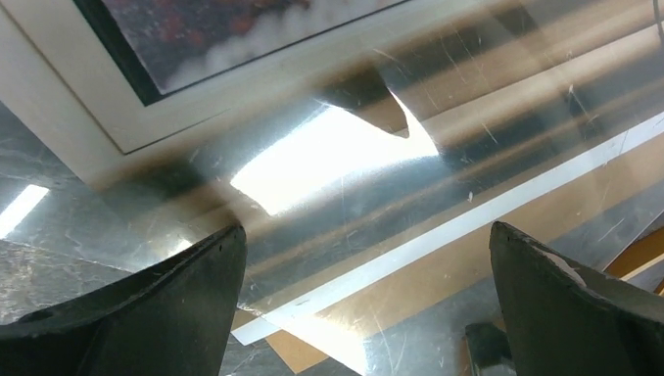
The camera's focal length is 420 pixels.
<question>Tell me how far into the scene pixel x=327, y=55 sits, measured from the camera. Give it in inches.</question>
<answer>Around 4.8 inches</answer>
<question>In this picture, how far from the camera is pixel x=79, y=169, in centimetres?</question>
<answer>Around 11.9 centimetres</answer>
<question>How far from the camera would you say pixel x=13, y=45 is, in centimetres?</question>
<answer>Around 9.4 centimetres</answer>
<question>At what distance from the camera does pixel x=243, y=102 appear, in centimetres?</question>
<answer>Around 12.2 centimetres</answer>
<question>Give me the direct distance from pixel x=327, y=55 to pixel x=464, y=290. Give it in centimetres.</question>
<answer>Around 19.8 centimetres</answer>
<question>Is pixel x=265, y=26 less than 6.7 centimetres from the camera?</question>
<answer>No</answer>
